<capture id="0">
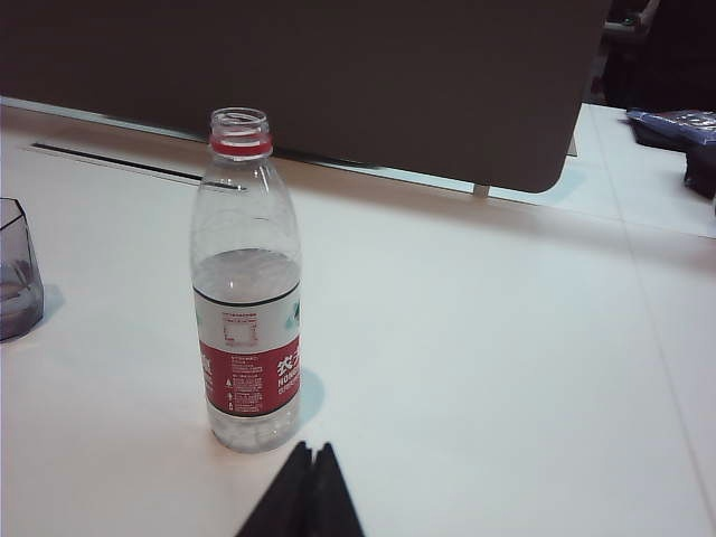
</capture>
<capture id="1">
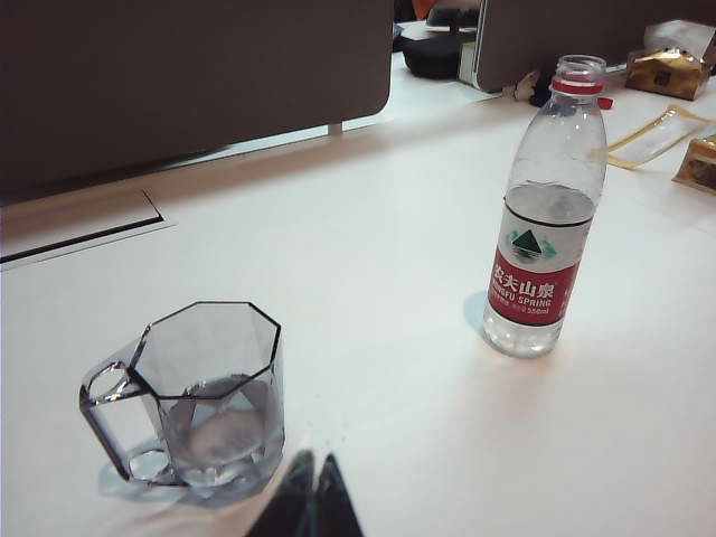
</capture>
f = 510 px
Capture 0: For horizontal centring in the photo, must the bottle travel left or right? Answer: Right.
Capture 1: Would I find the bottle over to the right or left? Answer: Right.
